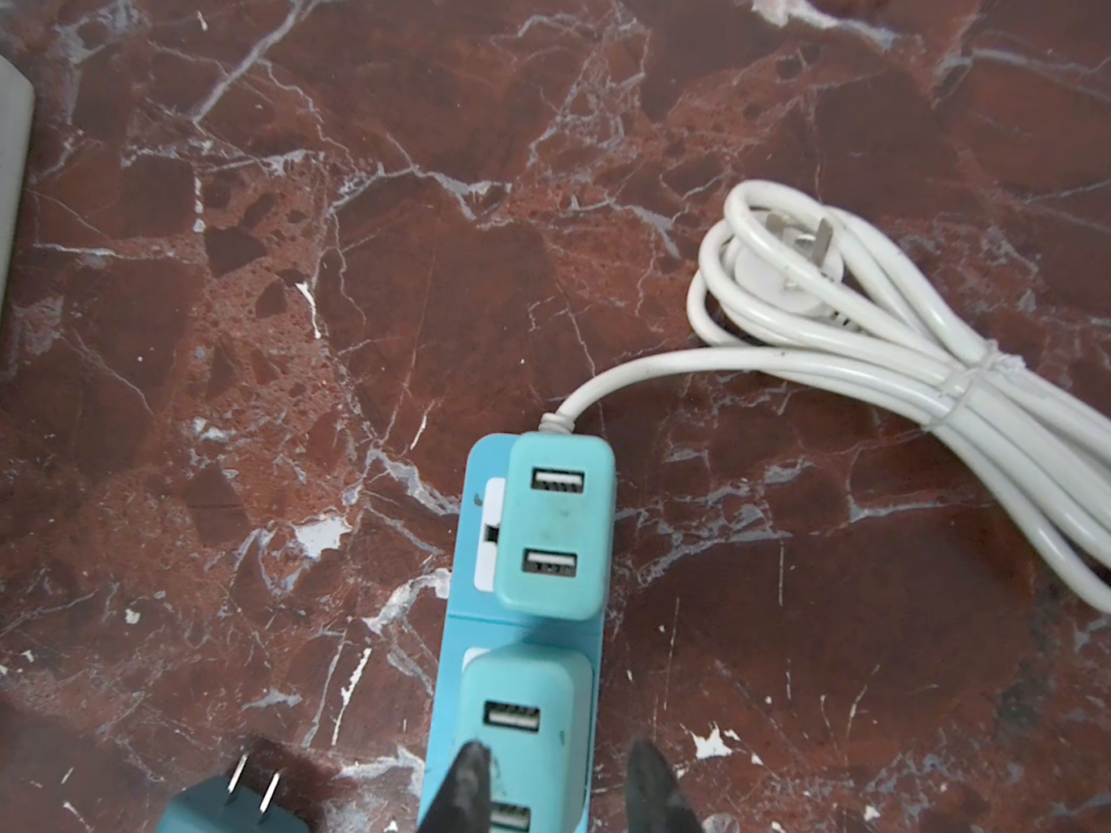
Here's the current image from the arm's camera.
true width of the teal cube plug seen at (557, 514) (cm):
2.6
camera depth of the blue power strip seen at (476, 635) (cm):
17.0
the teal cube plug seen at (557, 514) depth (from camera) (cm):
12.8
